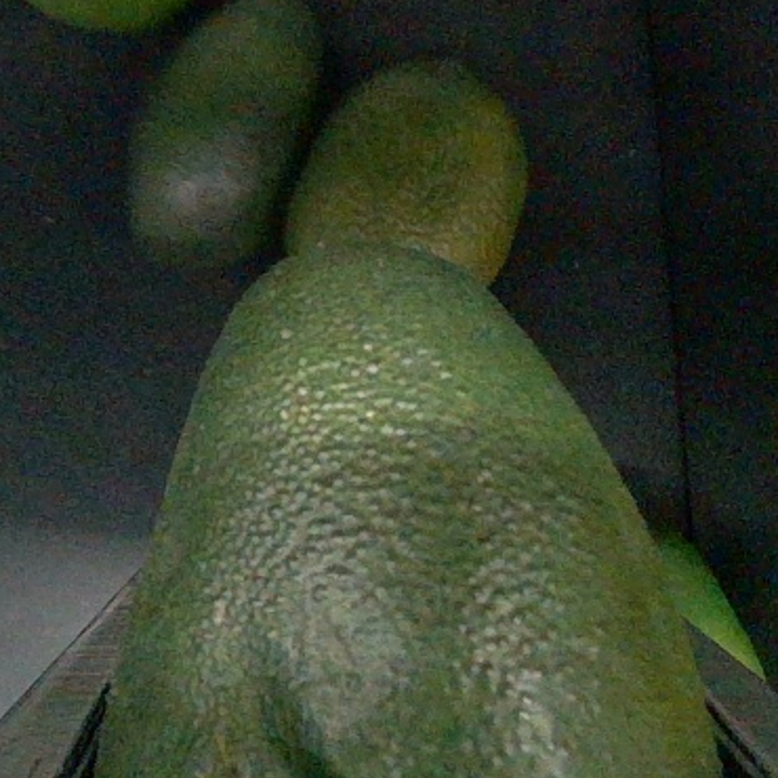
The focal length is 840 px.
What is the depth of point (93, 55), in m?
0.32
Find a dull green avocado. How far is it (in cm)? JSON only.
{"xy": [408, 673], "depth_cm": 5.7}
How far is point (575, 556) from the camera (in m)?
0.06
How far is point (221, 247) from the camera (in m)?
0.26
